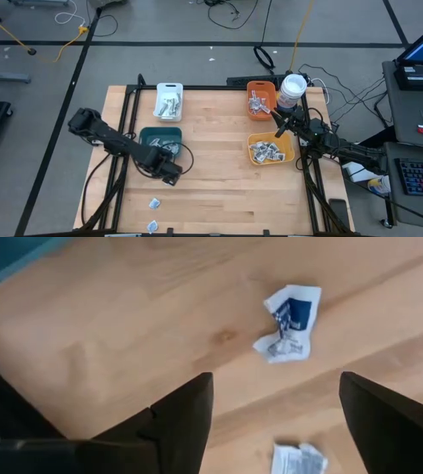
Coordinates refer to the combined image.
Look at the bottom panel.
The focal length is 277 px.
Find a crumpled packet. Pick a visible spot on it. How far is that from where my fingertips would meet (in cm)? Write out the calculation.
Where the fingertips would meet: pixel (275, 381), depth ≈ 11.0 cm
Crumpled packet: pixel (288, 334), depth ≈ 16.5 cm
Ahead = object depth - fingertip depth = 16.5 - 11.0 = 5.5 cm
Right of the fingertips ≈ 1.3 cm
Down from the fingertips ≈ -1.9 cm
Straight-line distance = √(ahead² + right² + down²) = √(5.5² + 1.3² + (-1.9)²) = 6.0 cm
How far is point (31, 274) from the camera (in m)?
0.160
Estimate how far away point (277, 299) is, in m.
0.156
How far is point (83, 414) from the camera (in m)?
0.206
